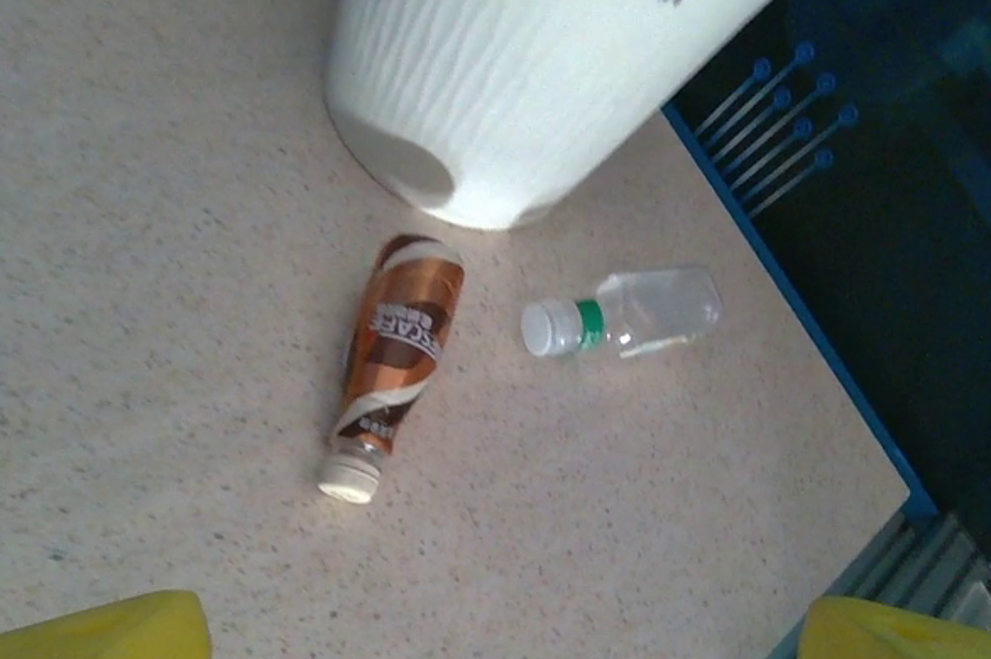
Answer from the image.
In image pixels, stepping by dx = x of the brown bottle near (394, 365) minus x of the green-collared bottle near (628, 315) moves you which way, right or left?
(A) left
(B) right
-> A
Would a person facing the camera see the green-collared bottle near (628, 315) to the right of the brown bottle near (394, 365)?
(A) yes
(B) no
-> B
